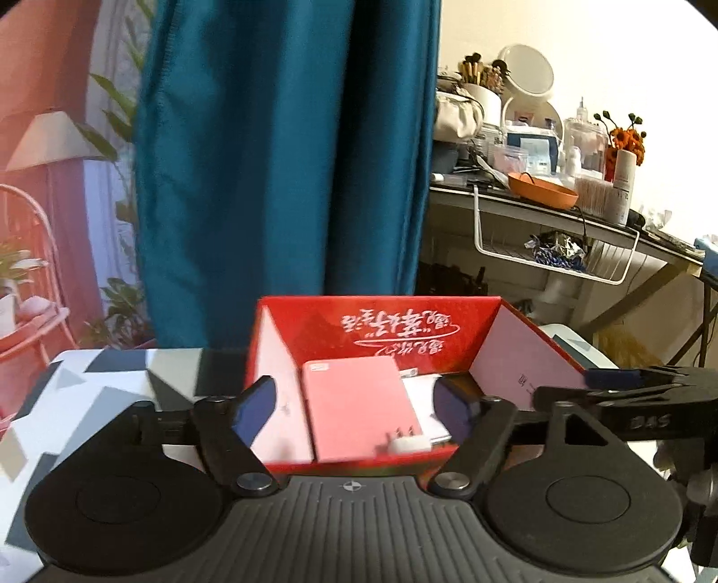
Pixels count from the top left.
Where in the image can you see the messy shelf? x=539, y=211
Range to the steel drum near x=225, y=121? This photo doesn't show any steel drum.
